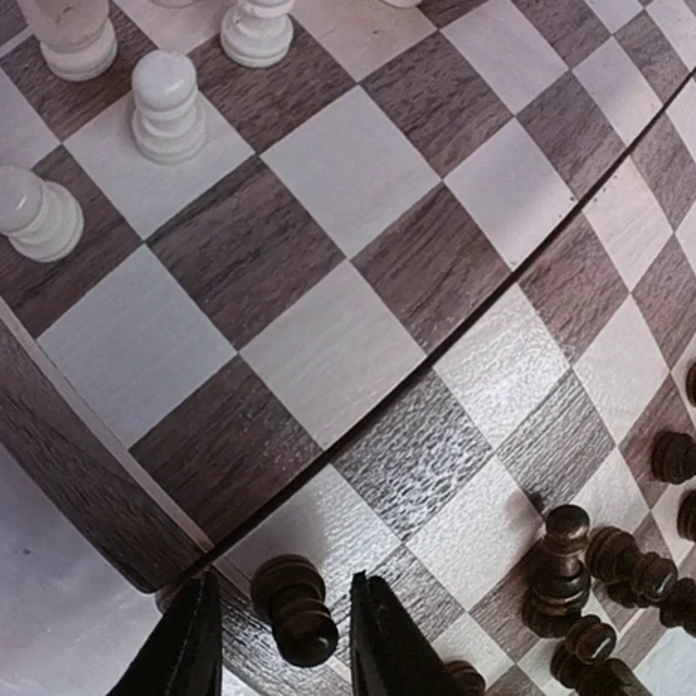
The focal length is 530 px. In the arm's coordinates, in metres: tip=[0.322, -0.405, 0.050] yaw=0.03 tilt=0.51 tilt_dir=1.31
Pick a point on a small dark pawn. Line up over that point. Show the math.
Small dark pawn: pixel (680, 460)
Spot straight below the gripper: (284, 599)
Gap right in the picture ≈ 0.116 m
Gap up in the picture ≈ 0.014 m
Picture right, in the arm's axes = (cos(yaw), sin(yaw)) = (cos(0.03), sin(0.03)) = (1.000, 0.030)
Picture up, in the arm's axes = (-sin(yaw), cos(yaw)) = (-0.030, 1.000)
Move = gap right × picture right + gap up × picture up = 0.116 × (1.000, 0.030) + 0.014 × (-0.030, 1.000) = (0.116, 0.017) m
New position = tip + move = (0.322, -0.405) + (0.116, 0.017) = (0.438, -0.388) m
Length of the move = √(0.116² + 0.017²) = 0.117 m
Lined up before moving (within 0.02 m)? 0.117 ≥ 0.02, so no
